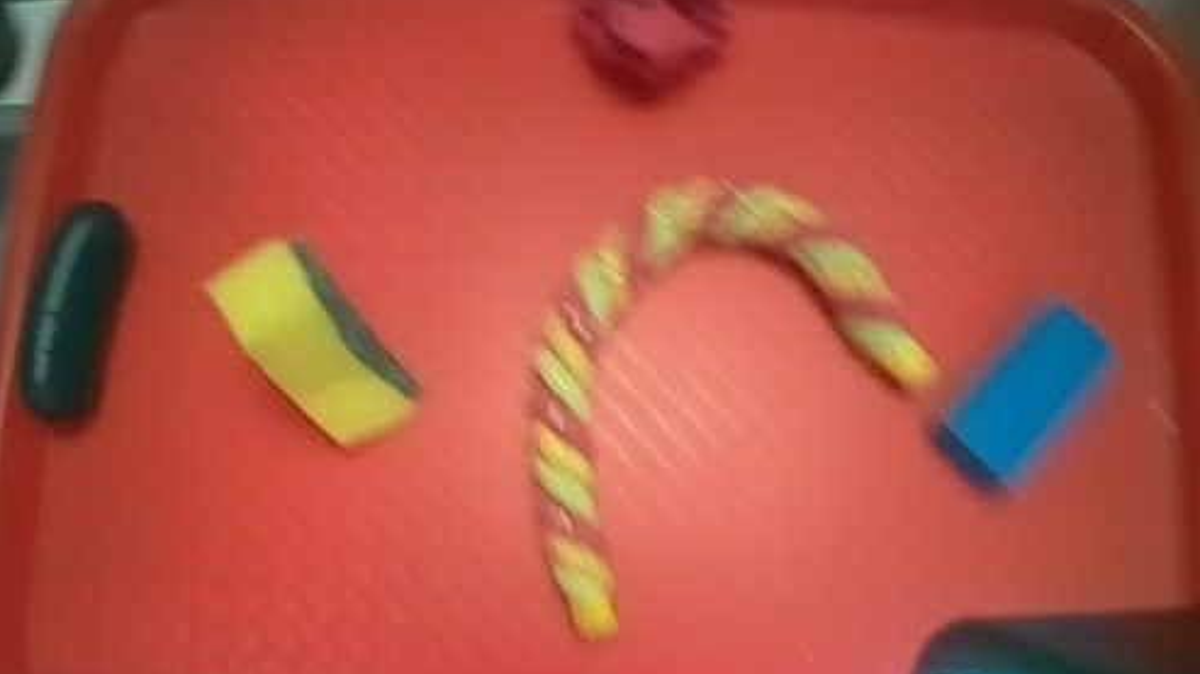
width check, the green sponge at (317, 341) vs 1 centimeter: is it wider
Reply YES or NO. YES.
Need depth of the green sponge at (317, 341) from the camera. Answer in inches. About 8.4 inches.
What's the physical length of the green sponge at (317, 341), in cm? About 6.7 centimeters.
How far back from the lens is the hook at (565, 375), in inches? About 9.9 inches.
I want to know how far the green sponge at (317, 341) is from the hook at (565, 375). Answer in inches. About 2.9 inches.
